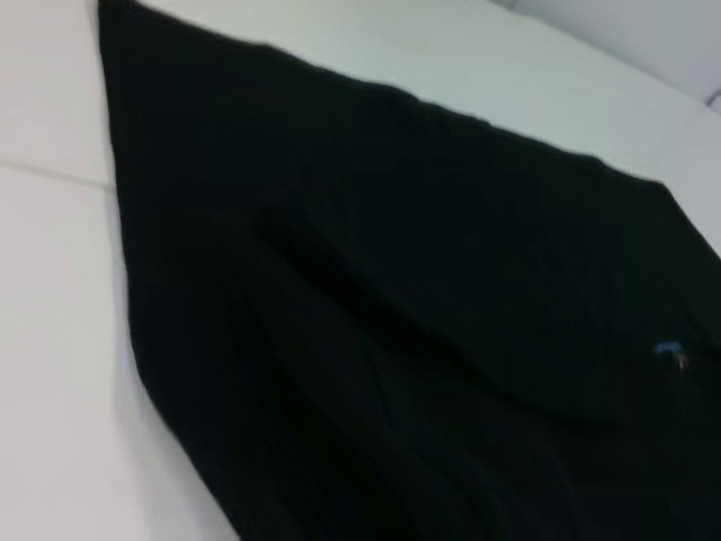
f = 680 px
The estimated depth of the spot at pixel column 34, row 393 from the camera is two hundred nine millimetres.
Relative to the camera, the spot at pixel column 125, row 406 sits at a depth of two hundred twenty-one millimetres.
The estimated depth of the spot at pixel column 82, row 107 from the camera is three hundred nineteen millimetres.
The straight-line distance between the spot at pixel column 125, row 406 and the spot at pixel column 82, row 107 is one hundred sixty-two millimetres.
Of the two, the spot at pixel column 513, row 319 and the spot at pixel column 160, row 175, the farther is the spot at pixel column 513, row 319.
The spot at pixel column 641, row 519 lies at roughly three hundred four millimetres from the camera.
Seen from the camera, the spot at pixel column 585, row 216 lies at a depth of five hundred ten millimetres.
